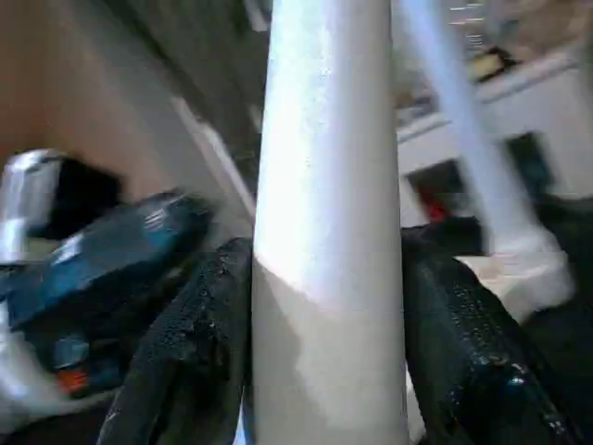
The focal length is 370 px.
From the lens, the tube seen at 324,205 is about 8.5 cm away.
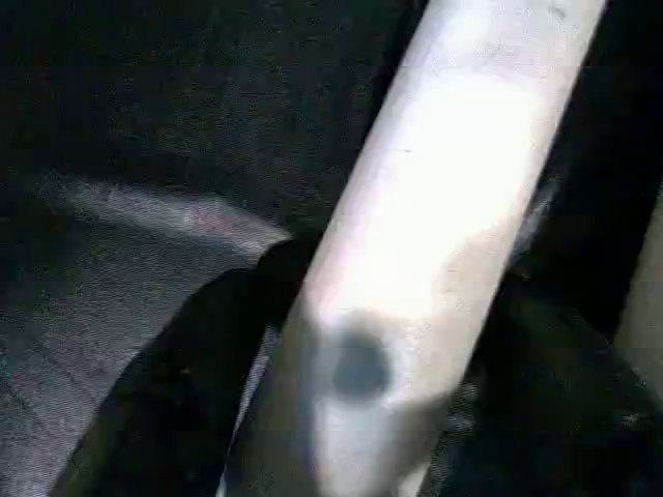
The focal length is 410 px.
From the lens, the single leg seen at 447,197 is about 7.1 cm away.
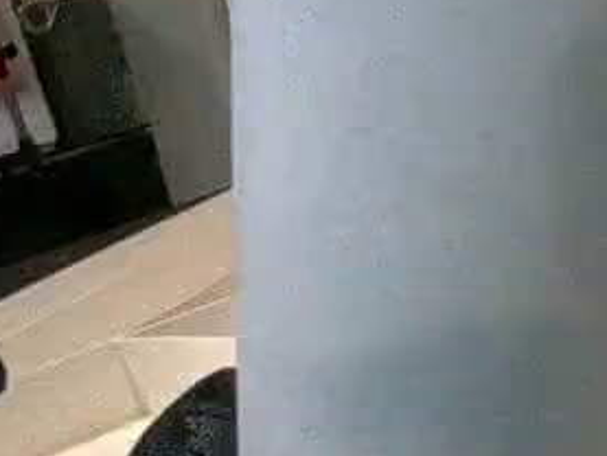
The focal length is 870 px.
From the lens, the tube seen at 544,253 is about 4.9 cm away.
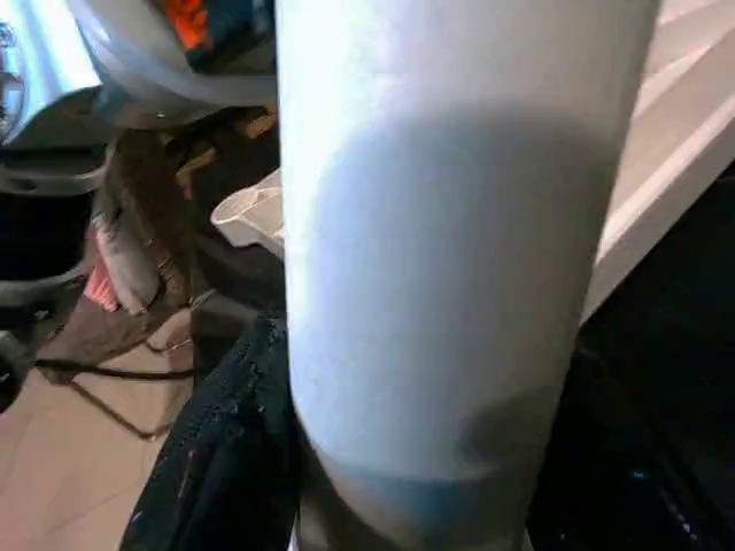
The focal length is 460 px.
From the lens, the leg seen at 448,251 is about 5.5 cm away.
